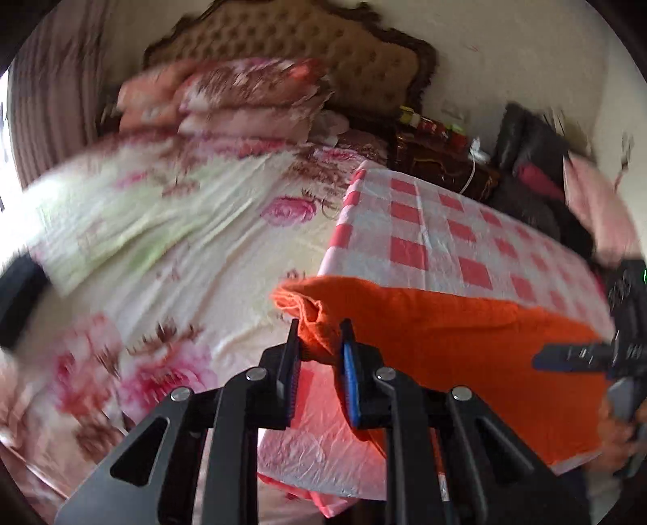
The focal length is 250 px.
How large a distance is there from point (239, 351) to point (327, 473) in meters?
0.23

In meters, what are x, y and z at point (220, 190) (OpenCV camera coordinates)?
(-0.278, -0.207, 0.625)

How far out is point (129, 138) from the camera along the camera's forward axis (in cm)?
97.0

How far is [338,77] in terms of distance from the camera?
1133 mm

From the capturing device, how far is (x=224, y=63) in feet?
2.66

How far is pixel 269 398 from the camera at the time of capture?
7.5 centimetres

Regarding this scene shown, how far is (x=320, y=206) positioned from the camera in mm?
629

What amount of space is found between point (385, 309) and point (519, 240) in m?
0.45

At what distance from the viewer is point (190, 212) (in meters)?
0.54

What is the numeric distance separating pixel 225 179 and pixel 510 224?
2.603ft

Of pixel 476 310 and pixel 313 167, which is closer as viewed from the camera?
pixel 476 310

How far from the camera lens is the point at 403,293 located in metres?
0.28

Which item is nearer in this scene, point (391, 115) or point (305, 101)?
point (305, 101)

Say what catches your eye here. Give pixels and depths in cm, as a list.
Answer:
- orange pants (464, 335): 25.5 cm
- checkered cloth (424, 226): 40.3 cm

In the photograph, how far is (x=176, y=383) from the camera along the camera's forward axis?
28.0cm

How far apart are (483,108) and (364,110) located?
76.1 centimetres

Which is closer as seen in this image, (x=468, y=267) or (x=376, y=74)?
(x=468, y=267)

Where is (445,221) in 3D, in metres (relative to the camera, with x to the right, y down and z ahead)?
(0.233, -0.085, 0.429)
